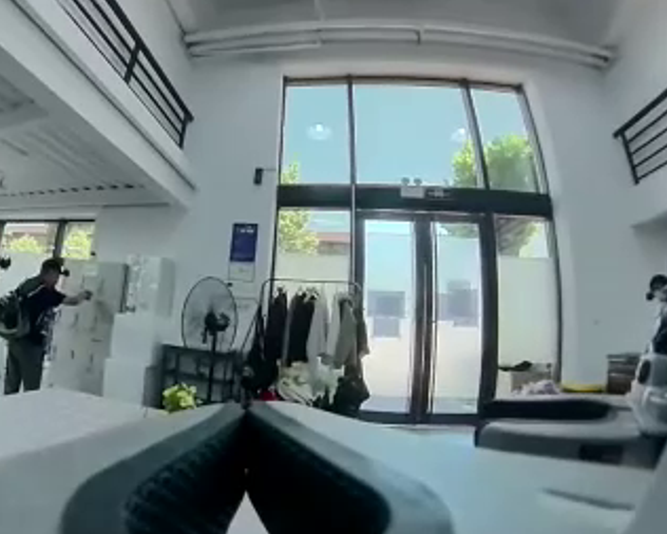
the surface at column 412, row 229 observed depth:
383.6 cm
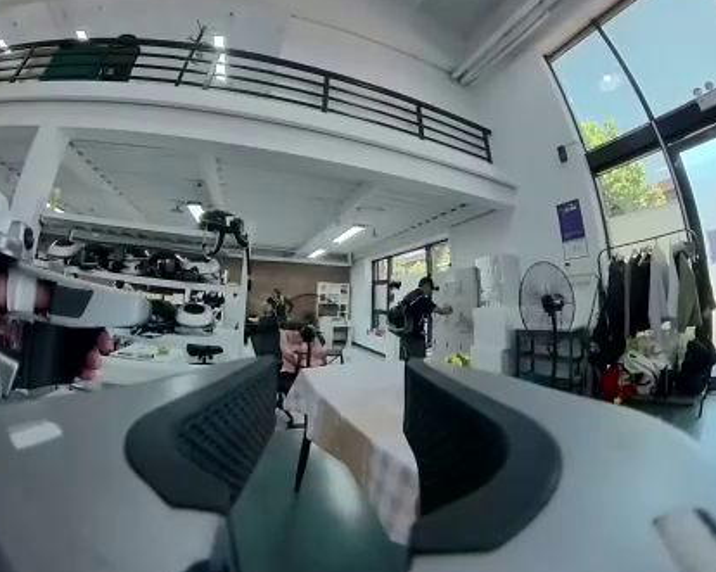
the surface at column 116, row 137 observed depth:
146.2 cm
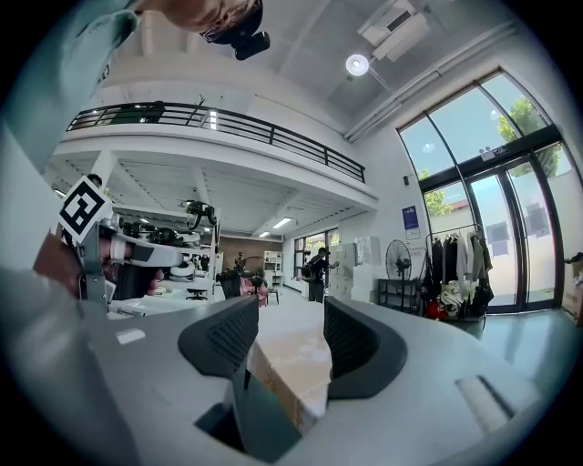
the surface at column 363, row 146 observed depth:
346.6 cm
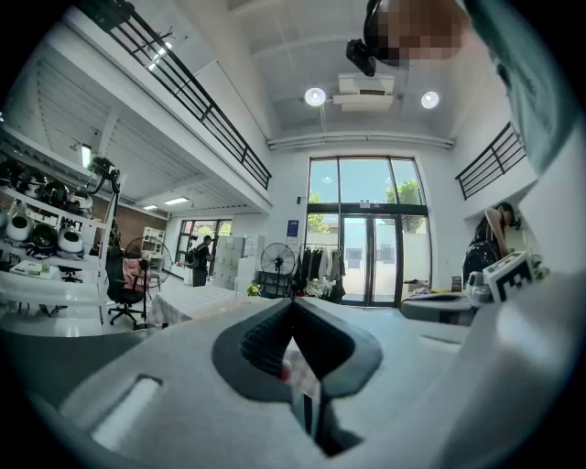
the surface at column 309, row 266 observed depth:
309.4 cm
